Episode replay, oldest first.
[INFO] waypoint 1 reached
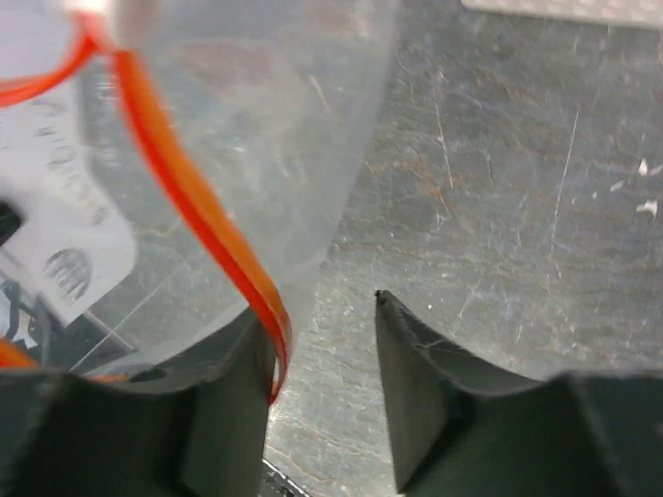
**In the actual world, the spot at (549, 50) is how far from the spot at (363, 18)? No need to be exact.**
about 13 cm

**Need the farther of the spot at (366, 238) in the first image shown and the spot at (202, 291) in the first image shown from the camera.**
the spot at (202, 291) in the first image shown

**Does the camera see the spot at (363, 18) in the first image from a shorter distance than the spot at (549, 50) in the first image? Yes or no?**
no

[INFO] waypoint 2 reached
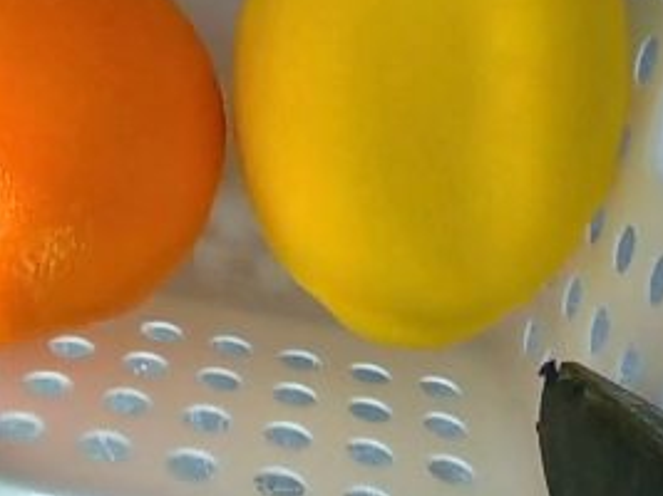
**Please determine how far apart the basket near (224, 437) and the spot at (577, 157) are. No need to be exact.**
about 7 cm

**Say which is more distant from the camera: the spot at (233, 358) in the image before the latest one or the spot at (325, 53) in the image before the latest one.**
the spot at (325, 53) in the image before the latest one

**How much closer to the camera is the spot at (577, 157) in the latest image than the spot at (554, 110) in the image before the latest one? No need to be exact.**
11 cm

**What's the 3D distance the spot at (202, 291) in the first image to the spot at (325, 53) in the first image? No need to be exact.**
about 24 cm

